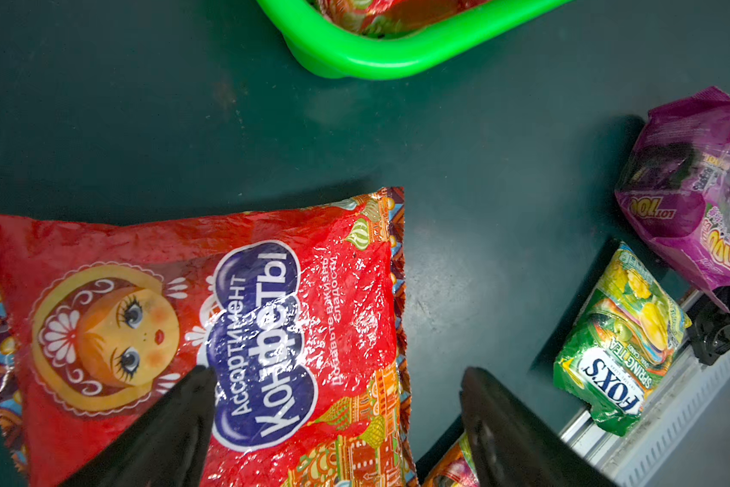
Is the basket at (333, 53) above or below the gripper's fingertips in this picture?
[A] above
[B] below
[A] above
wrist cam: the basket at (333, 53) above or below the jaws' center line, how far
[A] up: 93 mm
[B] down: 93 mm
[A] up: 93 mm
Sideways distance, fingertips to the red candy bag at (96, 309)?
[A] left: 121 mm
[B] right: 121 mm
[A] left: 121 mm
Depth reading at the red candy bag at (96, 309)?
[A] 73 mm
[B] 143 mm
[B] 143 mm
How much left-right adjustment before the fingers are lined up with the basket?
left: 3 mm
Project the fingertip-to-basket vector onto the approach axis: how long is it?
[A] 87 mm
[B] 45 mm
[A] 87 mm
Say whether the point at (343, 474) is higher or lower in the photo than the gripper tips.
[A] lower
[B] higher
[A] lower
